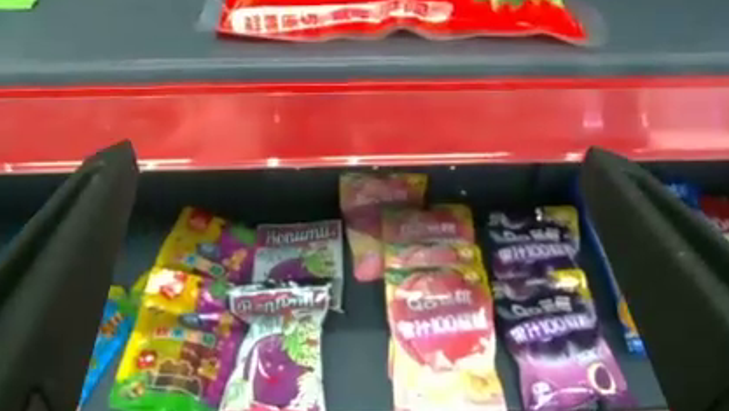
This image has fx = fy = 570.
Is it point 264,373 or point 637,63 that's farther from the camera? -> point 264,373
What is the depth value of point 649,46? -> 11.5 inches
Quick one: depth of point 520,121? -> 10.8 inches
How far is point 264,373 to point 649,46? -> 17.5 inches
Looking at this photo, what's the depth of point 37,132? -> 10.1 inches
